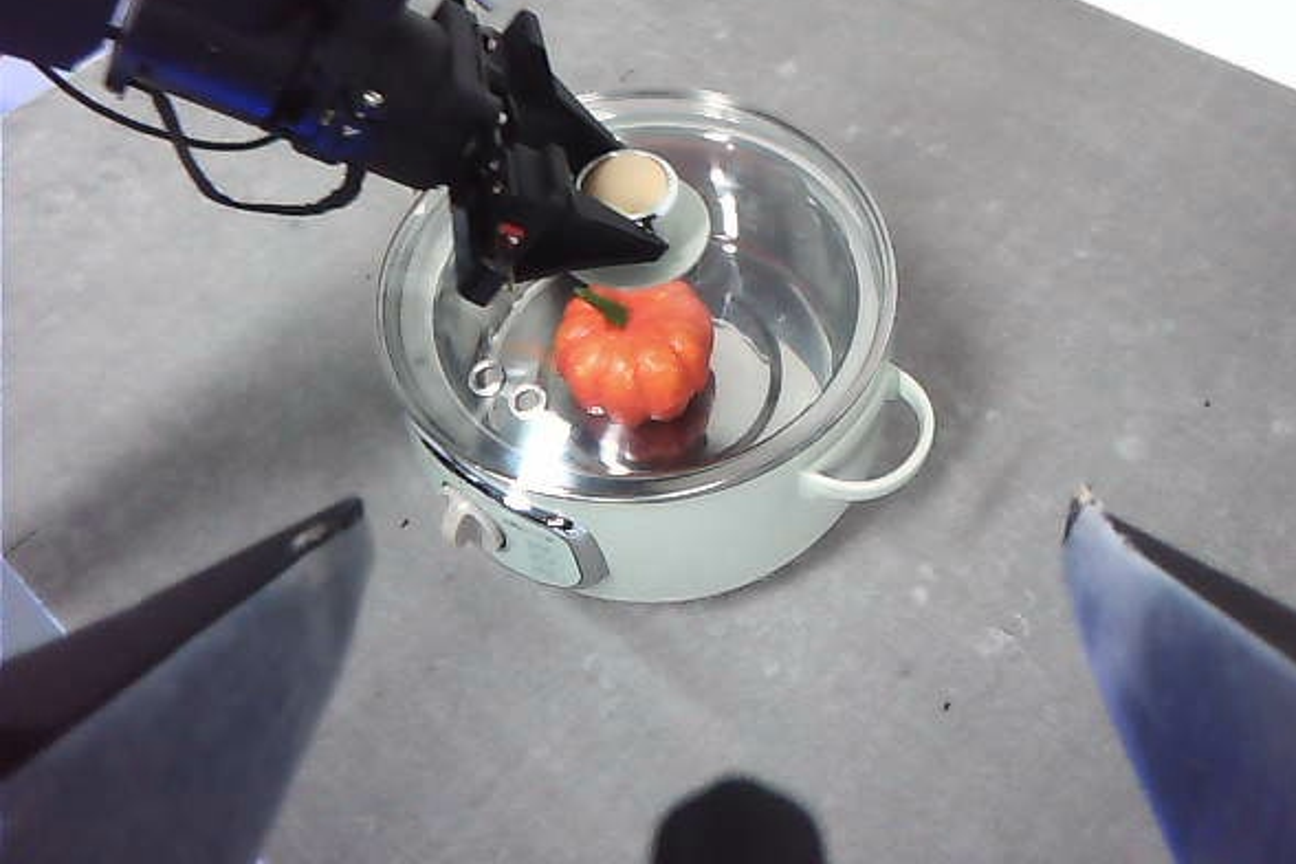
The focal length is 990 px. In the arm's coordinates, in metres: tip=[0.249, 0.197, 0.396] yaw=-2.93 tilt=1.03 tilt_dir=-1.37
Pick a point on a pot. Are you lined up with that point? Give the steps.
Pot: at (685, 537)
Where the gripper would land if lowered straight down: below the picture
Offset right in the picture ≈ -0.008 m
Offset up in the picture ≈ 0.133 m
Picture right, in the arm's axes = (cos(yaw), sin(yaw)) = (cos(-2.93), sin(-2.93)) = (-0.978, -0.210)
Picture up, in the arm's axes = (-sin(yaw), cos(yaw)) = (0.210, -0.978)
Move = offset right × picture right + offset up × picture up = -0.008 × (-0.978, -0.210) + 0.133 × (0.210, -0.978) = (0.036, -0.128) m
New position = tip + move = (0.249, 0.197) + (0.036, -0.128) = (0.285, 0.069) m
Distance to move = √(0.036² + (-0.128)²) = 0.133 m
Lined up (within 0.02 m)? 0.133 ≥ 0.02, so no
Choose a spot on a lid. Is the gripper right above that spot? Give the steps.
Lid: at (793, 249)
Where the gripper would land if lowered straight down: below the picture
Offset right in the picture ≈ 0.045 m
Offset up in the picture ≈ 0.304 m
Picture right, in the arm's axes = (cos(yaw), sin(yaw)) = (cos(-2.93), sin(-2.93)) = (-0.978, -0.210)
Picture up, in the arm's axes = (-sin(yaw), cos(yaw)) = (0.210, -0.978)
Move = offset right × picture right + offset up × picture up = 0.045 × (-0.978, -0.210) + 0.304 × (0.210, -0.978) = (0.020, -0.307) m
New position = tip + move = (0.249, 0.197) + (0.020, -0.307) = (0.269, -0.110) m
Distance to move = √(0.020² + (-0.307)²) = 0.308 m
Lined up (within 0.02 m)? 0.308 ≥ 0.02, so no
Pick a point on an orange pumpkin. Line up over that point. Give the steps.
Orange pumpkin: at (634, 352)
Where the gripper would land if lowered straight down: below the picture
Offset right in the picture ≈ -0.036 m
Offset up in the picture ≈ 0.227 m
Picture right, in the arm's axes = (cos(yaw), sin(yaw)) = (cos(-2.93), sin(-2.93)) = (-0.978, -0.210)
Picture up, in the arm's axes = (-sin(yaw), cos(yaw)) = (0.210, -0.978)
Move = offset right × picture right + offset up × picture up = -0.036 × (-0.978, -0.210) + 0.227 × (0.210, -0.978) = (0.083, -0.214) m
New position = tip + move = (0.249, 0.197) + (0.083, -0.214) = (0.332, -0.017) m
Distance to move = √(0.083² + (-0.214)²) = 0.230 m
Lined up to begin with (within 0.02 m)? 0.230 ≥ 0.02, so no
